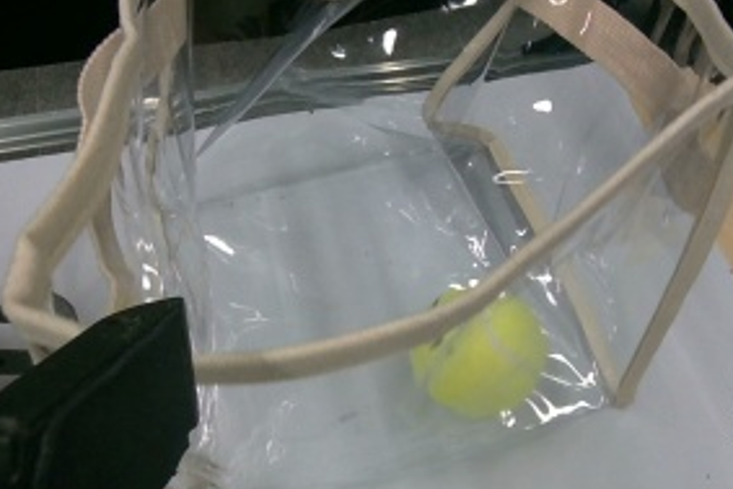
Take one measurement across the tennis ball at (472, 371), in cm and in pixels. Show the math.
True size ≈ 6.4 cm
Opposite edges: (434, 395), (540, 332)
Size in pixels = √((540 - 434)² + (395 - 332)²) = 123 px
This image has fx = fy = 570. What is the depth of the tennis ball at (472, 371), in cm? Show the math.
Distance from the camera = focal length × true size / size in pixels = 570 × 6.4 / 123 = 29.7 cm
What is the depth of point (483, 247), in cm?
37.4
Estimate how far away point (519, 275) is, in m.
0.123
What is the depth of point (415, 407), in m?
0.321
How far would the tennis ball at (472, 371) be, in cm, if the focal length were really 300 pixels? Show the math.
Distance from the camera = focal length × true size / size in pixels = 300 × 6.4 / 123 = 15.6 cm
